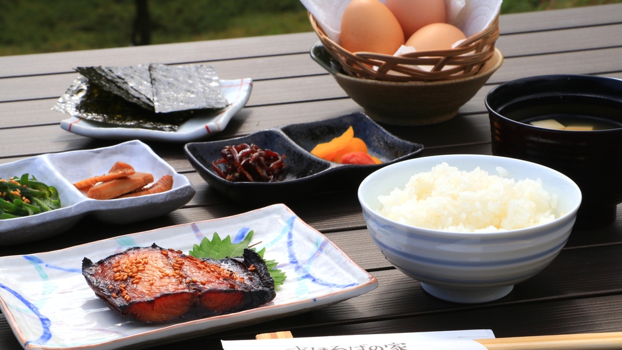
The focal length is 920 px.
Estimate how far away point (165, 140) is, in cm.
69.6
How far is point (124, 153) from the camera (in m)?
0.657
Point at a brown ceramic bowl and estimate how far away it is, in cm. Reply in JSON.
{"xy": [408, 93], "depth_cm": 68.1}
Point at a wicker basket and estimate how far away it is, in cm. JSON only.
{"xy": [416, 60], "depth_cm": 65.8}
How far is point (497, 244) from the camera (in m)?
0.457
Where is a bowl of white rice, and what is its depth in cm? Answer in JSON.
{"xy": [469, 221], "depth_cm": 47.8}
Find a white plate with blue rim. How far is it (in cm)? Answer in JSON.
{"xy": [183, 132], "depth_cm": 70.6}
